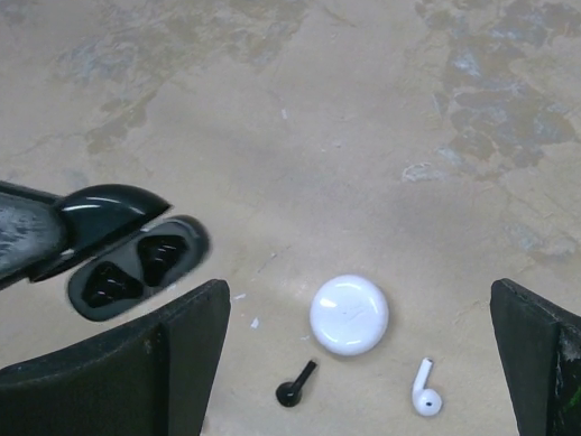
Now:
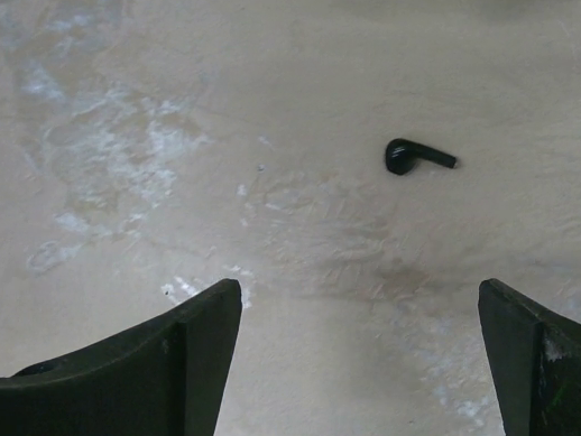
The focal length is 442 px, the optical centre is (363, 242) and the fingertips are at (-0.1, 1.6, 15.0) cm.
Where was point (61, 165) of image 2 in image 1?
[458, 117]
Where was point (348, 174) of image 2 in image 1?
out of view
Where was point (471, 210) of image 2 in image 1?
out of view
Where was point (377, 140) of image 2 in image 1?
out of view
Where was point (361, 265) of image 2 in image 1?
out of view
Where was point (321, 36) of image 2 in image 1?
out of view
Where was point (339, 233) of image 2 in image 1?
out of view
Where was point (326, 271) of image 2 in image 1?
out of view
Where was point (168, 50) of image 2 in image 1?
[569, 74]
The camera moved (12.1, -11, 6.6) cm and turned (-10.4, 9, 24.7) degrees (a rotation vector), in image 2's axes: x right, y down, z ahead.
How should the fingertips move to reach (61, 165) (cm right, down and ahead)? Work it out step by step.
Same point in image 1: (458, 117)
Lens distortion: small
With the camera's turn undone = (458, 117) rotated by (10.4, -9, -24.7) degrees = (311, 13)
Shift in x = 311 − 61 = 250 px
Pixels from centre = 311 − 363 = -52 px
Depth = (focal length × move right − pixels from centre × move ahead) / shift = (442 × 12.1 − (-52) × 6.6) / 250 = (5348.2 − (-343.2)) / 250 = 5691.4 / 250 = 22.8 cm
Right of the camera ≈ -15.8 cm
Down from the camera ≈ -4.0 cm
From the fingertips = (right, down, depth) − fingertips = (-15.8, -4.0, 22.8) − (-0.1, 1.6, 15.0) = (-15.7, -5.6, 7.8) cm
Would closing now pinch that exact spot? no
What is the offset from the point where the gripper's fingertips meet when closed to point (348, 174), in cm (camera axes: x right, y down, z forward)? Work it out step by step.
Same point in image 1: out of view, so can't triangulate
Depth by eye ≈ 20.8 cm
Right of the camera = (x − centre x) × depth / focal length = (348 − 363) × 20.8 / 442 = -0.7 cm
Down from the camera = (y − centre y) × depth / focal length = (174 − 242) × 20.8 / 442 = -3.2 cm
From the fingertips = (right, down, depth) − fingertips = (-0.7, -3.2, 20.8) − (-0.1, 1.6, 15.0) = (-0.6, -4.8, 5.8) cm
Would closing now pinch that exact spot? no
